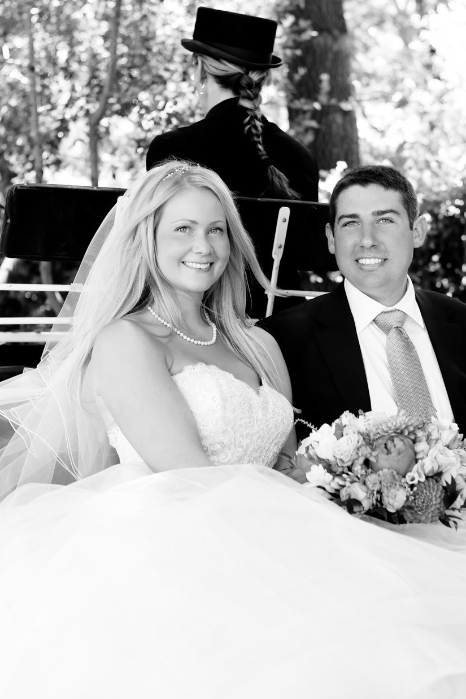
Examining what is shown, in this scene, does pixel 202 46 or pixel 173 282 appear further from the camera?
pixel 202 46

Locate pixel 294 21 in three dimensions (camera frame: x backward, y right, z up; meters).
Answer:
(-8.23, 0.51, 2.74)

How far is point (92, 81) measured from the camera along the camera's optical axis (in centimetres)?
837

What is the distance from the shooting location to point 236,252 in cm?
341

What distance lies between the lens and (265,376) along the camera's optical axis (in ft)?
11.0

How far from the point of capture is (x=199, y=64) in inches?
179

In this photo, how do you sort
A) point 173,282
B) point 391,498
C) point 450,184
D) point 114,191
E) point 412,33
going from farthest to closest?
point 412,33, point 450,184, point 114,191, point 173,282, point 391,498

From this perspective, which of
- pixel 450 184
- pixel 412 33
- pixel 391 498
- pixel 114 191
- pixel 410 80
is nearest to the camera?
pixel 391 498

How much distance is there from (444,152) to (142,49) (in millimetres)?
3339

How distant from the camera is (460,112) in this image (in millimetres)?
10283

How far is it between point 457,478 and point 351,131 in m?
6.19

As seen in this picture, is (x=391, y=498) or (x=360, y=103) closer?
(x=391, y=498)

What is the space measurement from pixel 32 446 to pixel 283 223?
58.1 inches

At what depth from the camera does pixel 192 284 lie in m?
3.19

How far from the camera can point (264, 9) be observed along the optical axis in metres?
8.19

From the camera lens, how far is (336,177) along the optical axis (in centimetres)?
796

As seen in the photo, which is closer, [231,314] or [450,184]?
[231,314]

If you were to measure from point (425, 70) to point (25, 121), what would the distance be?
3906 mm

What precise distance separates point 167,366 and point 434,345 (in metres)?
1.10

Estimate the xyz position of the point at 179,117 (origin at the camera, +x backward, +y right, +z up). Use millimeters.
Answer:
(-8218, -445, 1923)

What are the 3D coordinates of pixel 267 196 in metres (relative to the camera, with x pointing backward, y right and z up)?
(-4.48, 0.16, 0.69)

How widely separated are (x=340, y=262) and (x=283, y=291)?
372mm

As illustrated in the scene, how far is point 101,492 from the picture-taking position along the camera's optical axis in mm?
2722
